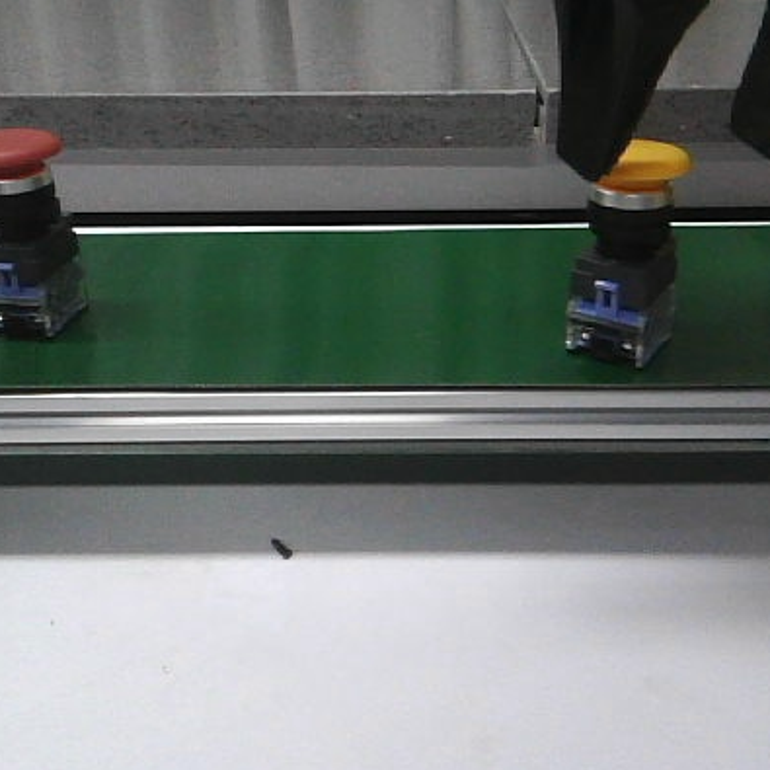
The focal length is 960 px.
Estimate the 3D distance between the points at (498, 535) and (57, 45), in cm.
113.5
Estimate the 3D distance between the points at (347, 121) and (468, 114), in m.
0.082
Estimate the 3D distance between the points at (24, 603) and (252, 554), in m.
0.081
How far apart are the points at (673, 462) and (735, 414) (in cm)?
7.2
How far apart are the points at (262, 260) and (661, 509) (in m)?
0.206
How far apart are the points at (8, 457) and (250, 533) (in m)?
0.126
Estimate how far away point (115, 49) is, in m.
1.344
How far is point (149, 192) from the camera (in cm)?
69.0
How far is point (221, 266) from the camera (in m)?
0.438
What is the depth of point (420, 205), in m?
0.692
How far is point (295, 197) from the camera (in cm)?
69.4
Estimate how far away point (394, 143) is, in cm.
66.2
